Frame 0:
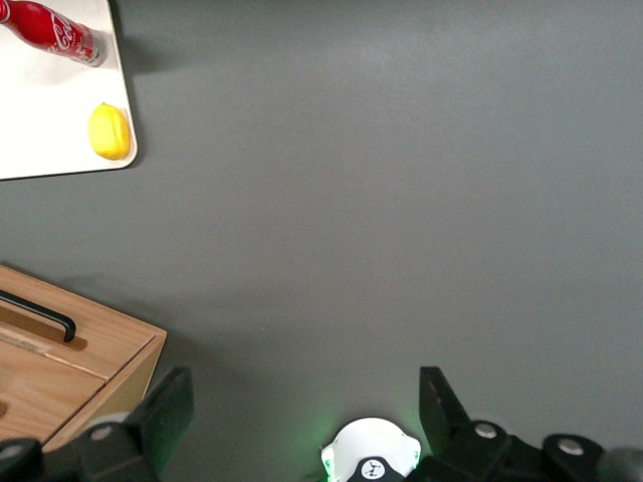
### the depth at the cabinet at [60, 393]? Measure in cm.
47.5 cm

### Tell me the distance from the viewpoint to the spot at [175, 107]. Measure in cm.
61.4 cm

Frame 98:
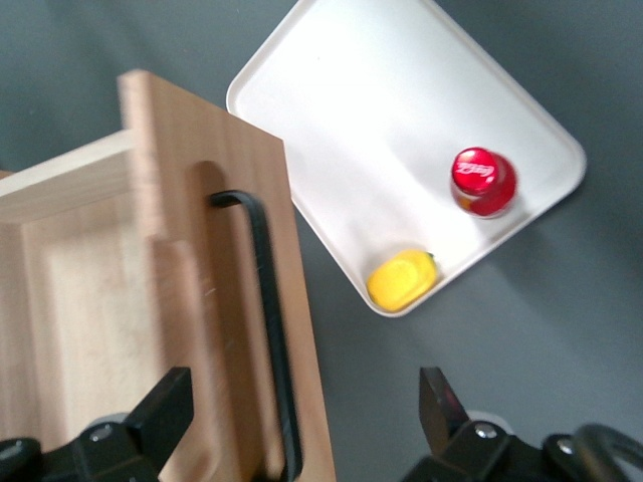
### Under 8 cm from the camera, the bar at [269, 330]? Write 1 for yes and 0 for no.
0

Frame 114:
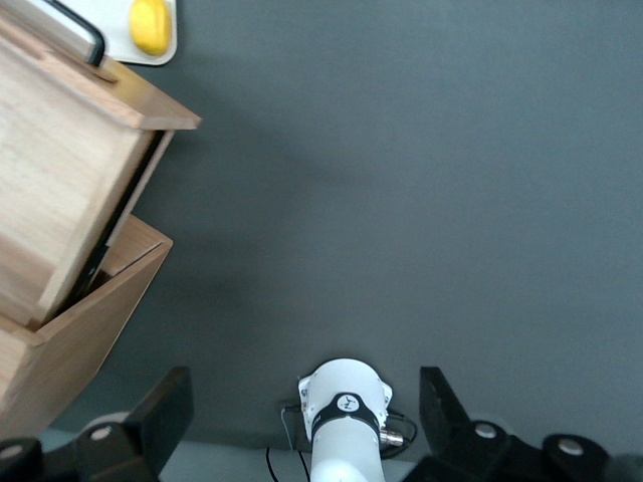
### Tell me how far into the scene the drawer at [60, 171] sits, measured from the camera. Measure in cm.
36.1 cm

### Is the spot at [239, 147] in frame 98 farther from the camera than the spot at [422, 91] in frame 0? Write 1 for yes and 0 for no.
0

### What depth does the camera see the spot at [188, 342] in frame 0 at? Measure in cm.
69.7 cm

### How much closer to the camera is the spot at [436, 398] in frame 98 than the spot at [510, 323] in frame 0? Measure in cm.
58.9 cm

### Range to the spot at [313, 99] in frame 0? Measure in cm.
61.7 cm

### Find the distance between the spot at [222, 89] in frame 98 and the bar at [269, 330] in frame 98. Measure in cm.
48.5 cm

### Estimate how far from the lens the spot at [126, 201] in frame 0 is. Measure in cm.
64.3 cm

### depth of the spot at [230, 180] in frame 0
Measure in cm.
64.0 cm

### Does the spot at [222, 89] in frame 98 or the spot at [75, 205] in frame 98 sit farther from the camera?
the spot at [222, 89] in frame 98

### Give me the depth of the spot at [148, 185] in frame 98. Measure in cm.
15.9 cm

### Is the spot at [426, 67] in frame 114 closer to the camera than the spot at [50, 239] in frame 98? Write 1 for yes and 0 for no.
0

